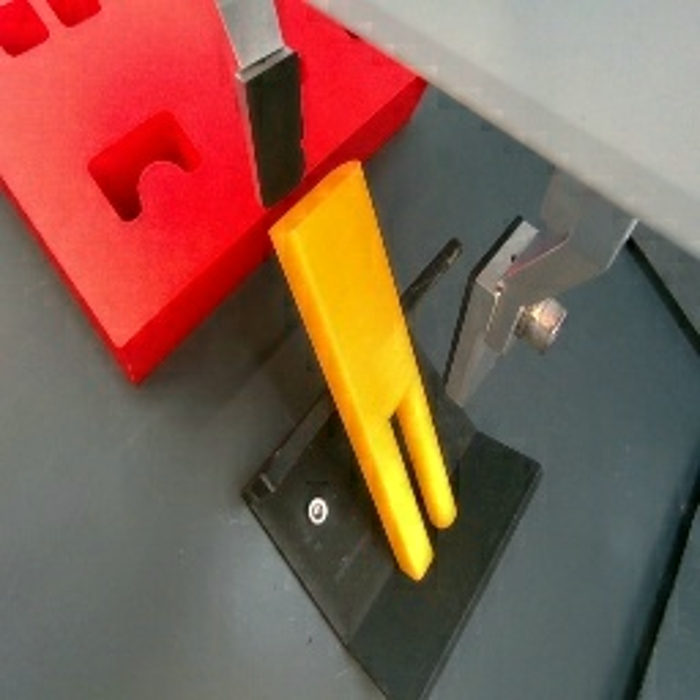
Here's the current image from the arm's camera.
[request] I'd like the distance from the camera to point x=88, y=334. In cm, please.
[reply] Looks like 20.7 cm.
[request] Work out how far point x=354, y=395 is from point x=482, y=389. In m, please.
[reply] 0.138 m or so.
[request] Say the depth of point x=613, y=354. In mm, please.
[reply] Its depth is about 319 mm.
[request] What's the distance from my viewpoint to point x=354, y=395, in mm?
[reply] About 164 mm from the camera.
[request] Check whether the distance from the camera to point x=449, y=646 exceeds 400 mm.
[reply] No.
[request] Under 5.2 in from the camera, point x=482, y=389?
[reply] No.
